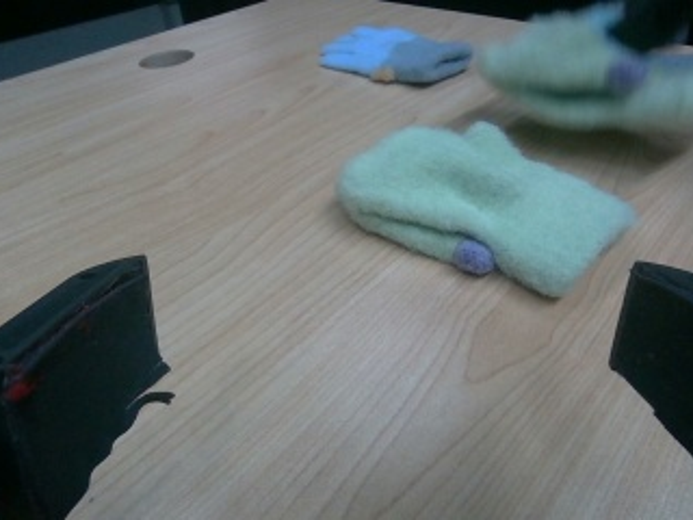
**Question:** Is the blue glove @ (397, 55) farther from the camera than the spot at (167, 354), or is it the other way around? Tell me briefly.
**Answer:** Looks like the blue glove @ (397, 55).

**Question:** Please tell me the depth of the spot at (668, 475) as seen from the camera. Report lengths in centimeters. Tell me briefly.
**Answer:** 12.6 cm or so.

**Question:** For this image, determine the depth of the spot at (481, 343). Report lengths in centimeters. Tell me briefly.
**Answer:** Close to 16.2 cm.

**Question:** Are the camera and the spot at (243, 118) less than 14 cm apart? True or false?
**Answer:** False.

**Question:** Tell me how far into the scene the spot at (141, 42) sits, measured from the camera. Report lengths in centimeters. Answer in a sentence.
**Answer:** The spot at (141, 42) sits about 47.6 cm away.

